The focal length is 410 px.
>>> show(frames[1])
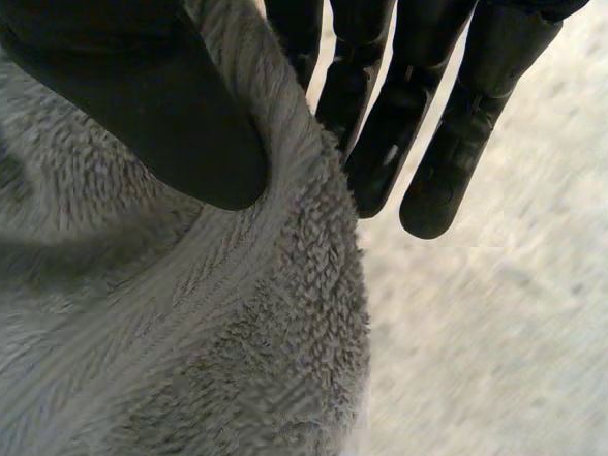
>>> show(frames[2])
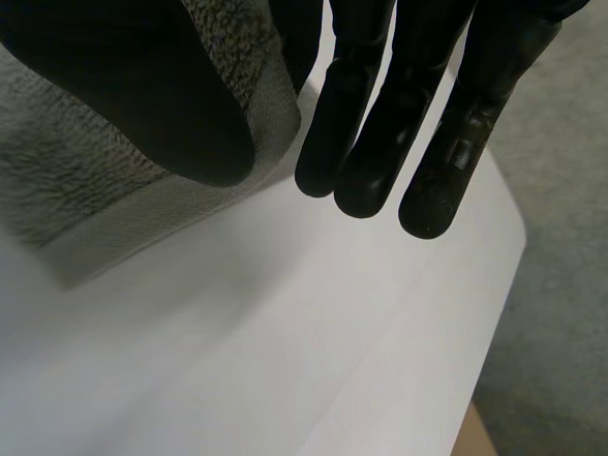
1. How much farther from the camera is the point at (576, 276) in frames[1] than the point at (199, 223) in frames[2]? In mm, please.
302 mm
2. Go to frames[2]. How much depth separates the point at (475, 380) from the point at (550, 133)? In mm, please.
about 195 mm
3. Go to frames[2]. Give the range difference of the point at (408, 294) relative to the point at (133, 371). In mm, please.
about 181 mm
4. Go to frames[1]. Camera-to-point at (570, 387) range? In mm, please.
about 493 mm
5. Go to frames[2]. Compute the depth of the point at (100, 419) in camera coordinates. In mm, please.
about 169 mm
